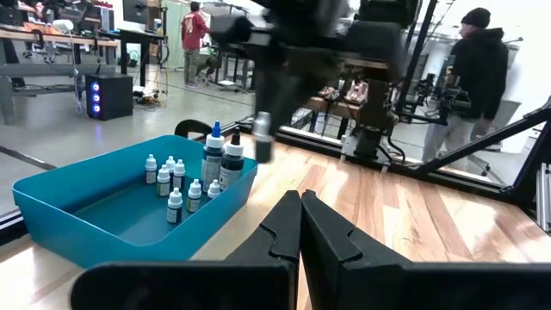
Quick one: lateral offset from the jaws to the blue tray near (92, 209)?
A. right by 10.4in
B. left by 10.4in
B

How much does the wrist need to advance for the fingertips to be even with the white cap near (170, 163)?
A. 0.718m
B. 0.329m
B

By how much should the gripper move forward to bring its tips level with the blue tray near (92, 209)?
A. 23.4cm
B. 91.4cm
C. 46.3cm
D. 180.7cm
A

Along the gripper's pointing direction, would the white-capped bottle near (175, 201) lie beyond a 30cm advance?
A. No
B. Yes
A

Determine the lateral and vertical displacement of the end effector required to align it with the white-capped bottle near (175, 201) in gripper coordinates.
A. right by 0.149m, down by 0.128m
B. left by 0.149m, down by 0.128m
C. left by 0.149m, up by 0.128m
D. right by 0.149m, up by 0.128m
B

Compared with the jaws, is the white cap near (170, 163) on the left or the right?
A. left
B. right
A

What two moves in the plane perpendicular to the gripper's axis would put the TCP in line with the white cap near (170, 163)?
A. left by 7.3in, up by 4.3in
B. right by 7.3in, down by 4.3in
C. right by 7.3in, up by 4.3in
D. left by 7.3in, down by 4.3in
D

